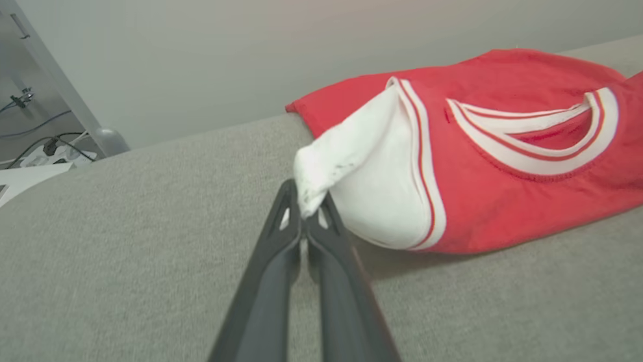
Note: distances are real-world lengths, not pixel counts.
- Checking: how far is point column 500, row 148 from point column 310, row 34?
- roughly 14.3 inches
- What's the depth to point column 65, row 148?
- roughly 32.2 inches
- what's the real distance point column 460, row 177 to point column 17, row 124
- roughly 56.1 inches
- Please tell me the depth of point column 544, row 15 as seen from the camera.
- roughly 22.3 inches
